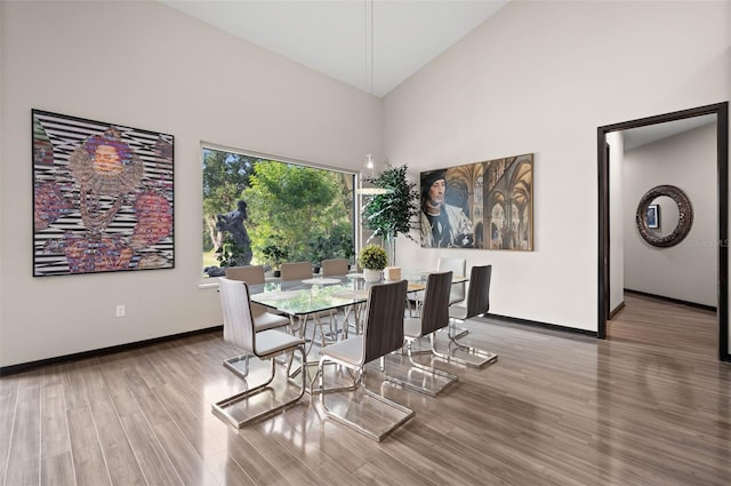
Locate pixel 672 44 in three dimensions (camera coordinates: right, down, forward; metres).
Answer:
(3.13, -2.03, 3.61)

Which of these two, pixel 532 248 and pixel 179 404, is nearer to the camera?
pixel 179 404

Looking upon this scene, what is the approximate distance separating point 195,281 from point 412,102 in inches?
174

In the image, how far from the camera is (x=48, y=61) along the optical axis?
3.29 m

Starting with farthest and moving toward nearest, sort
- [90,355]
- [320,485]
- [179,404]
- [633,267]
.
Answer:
[633,267] > [90,355] > [179,404] > [320,485]

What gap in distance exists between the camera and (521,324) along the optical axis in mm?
4801

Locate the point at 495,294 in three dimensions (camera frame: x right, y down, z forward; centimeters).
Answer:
(186, 74, 507)

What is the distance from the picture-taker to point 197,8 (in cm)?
407

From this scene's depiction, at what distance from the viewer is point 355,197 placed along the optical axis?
20.9 ft

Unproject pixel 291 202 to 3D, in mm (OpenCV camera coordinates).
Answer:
(-1123, -610, 5395)

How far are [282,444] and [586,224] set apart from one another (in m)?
4.05

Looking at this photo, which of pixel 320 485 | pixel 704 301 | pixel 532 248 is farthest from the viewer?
pixel 704 301

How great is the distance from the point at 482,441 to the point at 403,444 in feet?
1.57

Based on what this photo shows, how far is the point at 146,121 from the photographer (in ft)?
12.8

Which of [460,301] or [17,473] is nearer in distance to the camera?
[17,473]

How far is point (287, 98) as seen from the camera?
516 cm

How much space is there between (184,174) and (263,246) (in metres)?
1.38

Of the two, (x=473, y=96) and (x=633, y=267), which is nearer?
(x=473, y=96)

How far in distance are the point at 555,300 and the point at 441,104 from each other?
3.35 meters

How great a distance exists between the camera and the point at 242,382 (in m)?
3.00

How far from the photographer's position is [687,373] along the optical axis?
3141 millimetres

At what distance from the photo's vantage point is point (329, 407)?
256 centimetres

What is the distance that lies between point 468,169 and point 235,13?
12.0ft
